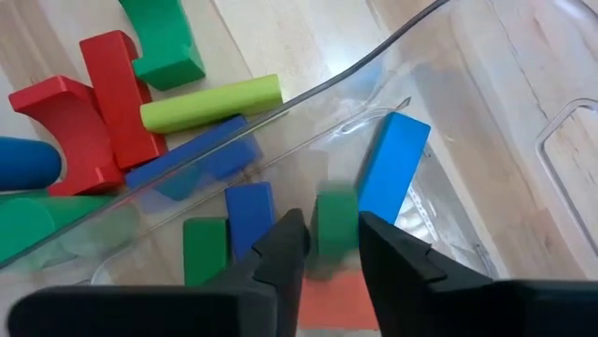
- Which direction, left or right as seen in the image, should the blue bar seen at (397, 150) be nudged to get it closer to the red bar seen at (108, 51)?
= left
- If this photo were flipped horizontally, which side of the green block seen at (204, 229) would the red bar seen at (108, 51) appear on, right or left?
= right
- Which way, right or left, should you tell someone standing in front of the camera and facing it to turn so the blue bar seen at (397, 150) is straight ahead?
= left
